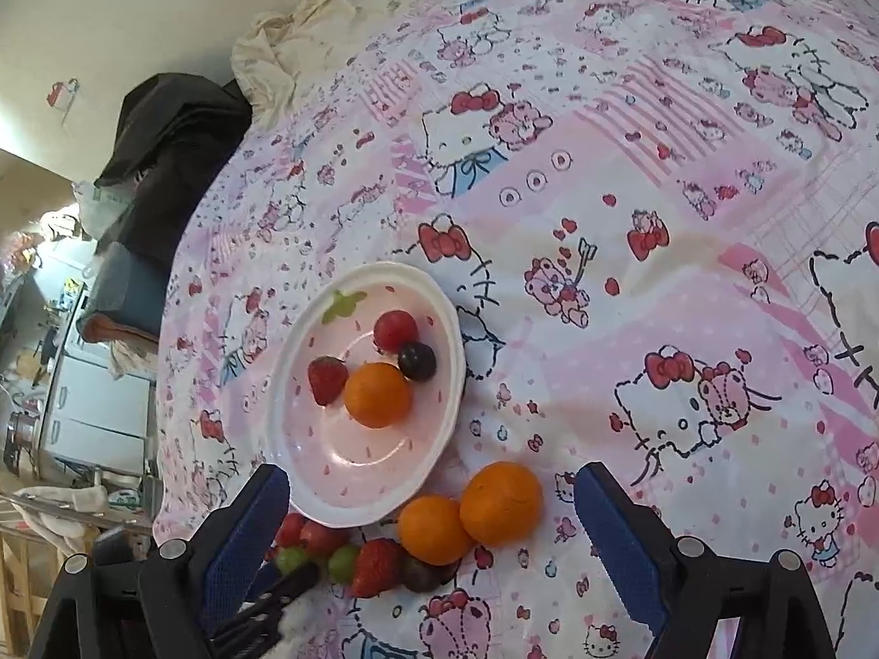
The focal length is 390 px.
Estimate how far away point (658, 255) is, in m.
0.176
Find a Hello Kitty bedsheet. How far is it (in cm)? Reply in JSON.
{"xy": [670, 178], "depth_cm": 17.1}
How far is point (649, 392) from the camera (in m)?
0.155
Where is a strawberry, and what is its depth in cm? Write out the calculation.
Location: (328, 372)
Opposite edges: (321, 357), (335, 399)
Span in the image = sqrt((335 - 321)^2 + (399 - 357)^2) = 44 px
Real span ≈ 3.5 cm
Depth = focal length * real span / span in the image = 390 * 3.5 / 44 = 31.0 cm
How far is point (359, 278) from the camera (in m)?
0.308
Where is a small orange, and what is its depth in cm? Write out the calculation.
Location: (378, 393)
Opposite edges: (361, 365), (391, 424)
Span in the image = sqrt((391 - 361)^2 + (424 - 365)^2) = 66 px
Real span ≈ 4.2 cm
Depth = focal length * real span / span in the image = 390 * 4.2 / 66 = 24.8 cm
